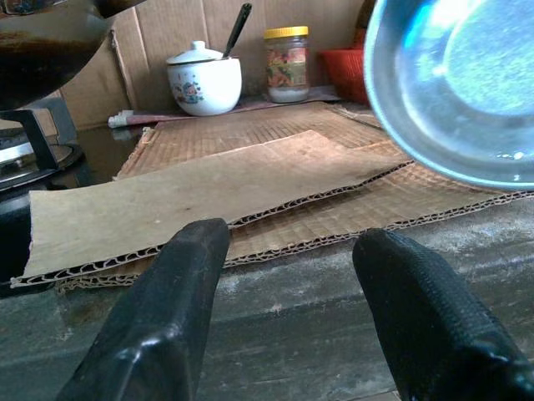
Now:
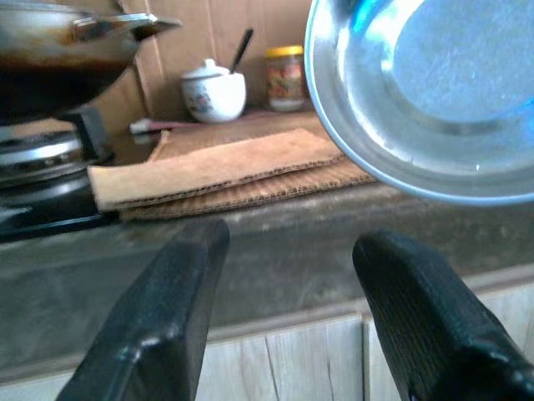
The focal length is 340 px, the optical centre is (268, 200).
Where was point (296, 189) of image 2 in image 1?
[319, 237]
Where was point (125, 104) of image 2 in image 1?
[104, 92]
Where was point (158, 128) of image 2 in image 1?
[139, 122]
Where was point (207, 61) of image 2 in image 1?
[196, 43]
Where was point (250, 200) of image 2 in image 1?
[252, 255]
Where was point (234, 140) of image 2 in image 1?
[228, 143]
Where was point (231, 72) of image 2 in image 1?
[225, 56]
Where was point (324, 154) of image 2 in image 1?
[348, 171]
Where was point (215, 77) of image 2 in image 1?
[206, 62]
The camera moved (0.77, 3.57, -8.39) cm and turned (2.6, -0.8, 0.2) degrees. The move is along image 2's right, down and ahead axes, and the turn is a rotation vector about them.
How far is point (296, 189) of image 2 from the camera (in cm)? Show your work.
Same point in image 1: (319, 237)
Lens distortion: small
Without the rotation = (319, 237) rotated by (-2.6, 0.8, -0.2) degrees = (324, 253)
Disparity in y = 253 - 189 = 64 px
Pixels from centre = 253 - 200 = 53 px
Depth = (focal length * move down - pixels from centre * move ahead) / disparity = (340 * 3.57 - 53 * (-8.39)) / 64 = (1213.8 - (-444.67)) / 64 = 1658.47 / 64 = 25.9 cm
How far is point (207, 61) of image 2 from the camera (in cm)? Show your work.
Same point in image 1: (196, 43)
Lens distortion: small
Without the rotation = (196, 43) rotated by (-2.6, 0.8, -0.2) degrees = (202, 62)
Disparity in x = 202 - 207 = -5 px, too small to triangulate
Depth ≈ 64.6 cm
